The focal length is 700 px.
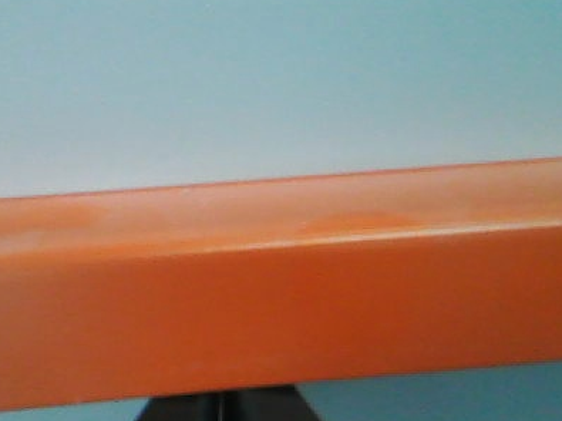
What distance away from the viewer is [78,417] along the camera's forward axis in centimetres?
15.8

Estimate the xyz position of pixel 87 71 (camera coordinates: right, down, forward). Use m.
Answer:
(-0.030, -0.022, 0.107)

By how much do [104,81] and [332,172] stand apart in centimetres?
4.1

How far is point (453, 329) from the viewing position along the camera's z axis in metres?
0.10

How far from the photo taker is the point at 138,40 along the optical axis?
0.11 meters

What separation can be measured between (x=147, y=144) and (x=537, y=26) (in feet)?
0.21

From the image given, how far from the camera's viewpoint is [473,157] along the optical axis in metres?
0.12

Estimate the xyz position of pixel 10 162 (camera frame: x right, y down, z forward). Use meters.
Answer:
(-0.044, -0.008, 0.111)

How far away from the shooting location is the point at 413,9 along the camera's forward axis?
111 millimetres

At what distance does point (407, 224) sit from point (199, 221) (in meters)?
0.03

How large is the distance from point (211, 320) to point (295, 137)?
0.126 ft

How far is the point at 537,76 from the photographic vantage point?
120mm

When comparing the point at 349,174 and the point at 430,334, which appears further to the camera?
the point at 349,174

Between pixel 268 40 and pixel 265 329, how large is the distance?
4.5 centimetres

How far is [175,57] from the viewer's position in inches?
4.25

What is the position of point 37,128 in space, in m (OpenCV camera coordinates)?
(-0.039, -0.013, 0.110)

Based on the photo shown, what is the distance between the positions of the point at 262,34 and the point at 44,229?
4.4 cm

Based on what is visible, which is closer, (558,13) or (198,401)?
(198,401)

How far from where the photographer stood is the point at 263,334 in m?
0.09

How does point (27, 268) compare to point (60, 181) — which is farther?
point (60, 181)

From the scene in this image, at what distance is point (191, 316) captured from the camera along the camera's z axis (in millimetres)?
92
